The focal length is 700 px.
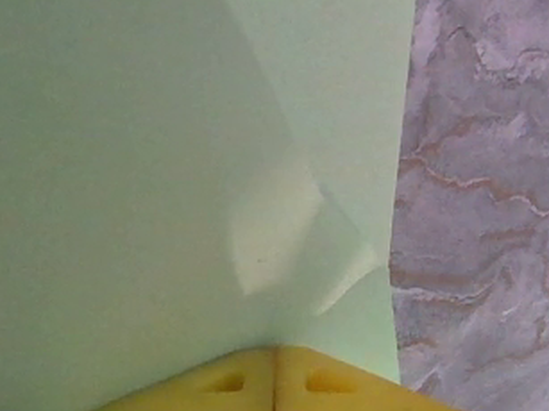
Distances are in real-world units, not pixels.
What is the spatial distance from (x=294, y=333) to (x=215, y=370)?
15mm

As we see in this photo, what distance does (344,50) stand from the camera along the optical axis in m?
0.083

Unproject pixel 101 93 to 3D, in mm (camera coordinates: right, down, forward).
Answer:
(-16, -10, 62)

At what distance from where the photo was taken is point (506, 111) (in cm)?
11.8

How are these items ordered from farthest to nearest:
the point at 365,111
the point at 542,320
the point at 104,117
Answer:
the point at 542,320, the point at 365,111, the point at 104,117

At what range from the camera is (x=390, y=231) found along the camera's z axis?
4.17 inches

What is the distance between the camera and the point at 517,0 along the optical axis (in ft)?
0.351

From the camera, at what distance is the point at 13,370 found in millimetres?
68

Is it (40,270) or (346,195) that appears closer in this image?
(40,270)

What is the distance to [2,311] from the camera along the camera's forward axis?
6.4cm

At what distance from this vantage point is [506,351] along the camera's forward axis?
0.156 m

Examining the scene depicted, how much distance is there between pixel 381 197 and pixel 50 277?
0.051m

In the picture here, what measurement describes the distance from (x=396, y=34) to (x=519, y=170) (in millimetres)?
52

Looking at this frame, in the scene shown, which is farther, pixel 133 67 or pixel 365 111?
pixel 365 111

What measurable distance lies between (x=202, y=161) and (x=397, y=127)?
1.37 inches

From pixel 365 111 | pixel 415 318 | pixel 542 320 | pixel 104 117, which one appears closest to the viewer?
pixel 104 117

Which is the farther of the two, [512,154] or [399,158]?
[512,154]

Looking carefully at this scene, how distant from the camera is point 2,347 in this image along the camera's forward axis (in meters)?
0.066

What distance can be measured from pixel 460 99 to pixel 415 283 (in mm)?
31

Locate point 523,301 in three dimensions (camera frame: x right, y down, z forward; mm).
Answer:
(52, 20, 152)

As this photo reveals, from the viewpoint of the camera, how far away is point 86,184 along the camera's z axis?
0.213 feet

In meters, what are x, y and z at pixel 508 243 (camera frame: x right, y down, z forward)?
(0.045, 0.007, 0.137)

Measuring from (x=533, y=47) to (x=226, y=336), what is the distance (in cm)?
7.1
